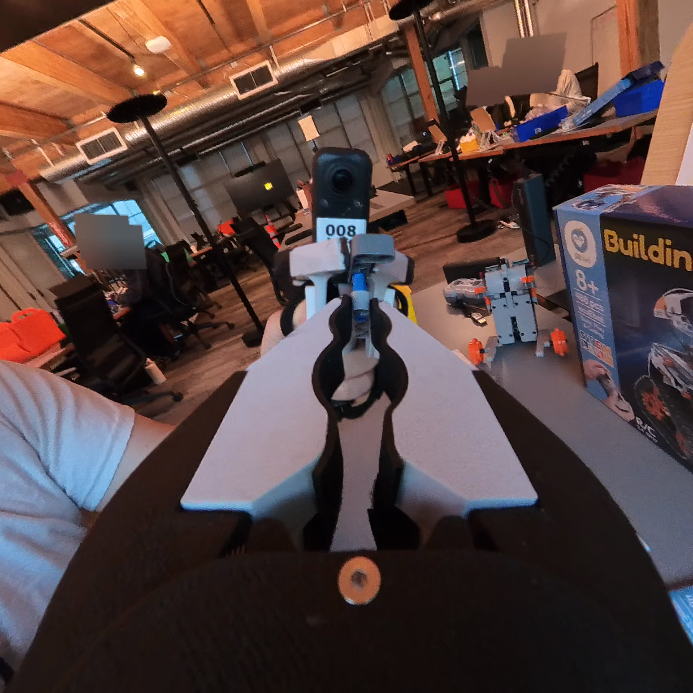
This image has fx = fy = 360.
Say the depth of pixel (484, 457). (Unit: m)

Approximately 0.07 metres.

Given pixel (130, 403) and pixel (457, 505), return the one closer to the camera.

Pixel (457, 505).

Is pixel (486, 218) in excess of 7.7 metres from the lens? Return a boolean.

False

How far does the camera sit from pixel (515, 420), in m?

Approximately 0.08 metres.

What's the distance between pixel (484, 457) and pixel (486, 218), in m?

Approximately 4.21 metres.

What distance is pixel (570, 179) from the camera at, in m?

Approximately 2.44 metres.

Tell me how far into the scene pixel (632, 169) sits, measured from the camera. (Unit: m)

Approximately 2.37 metres.

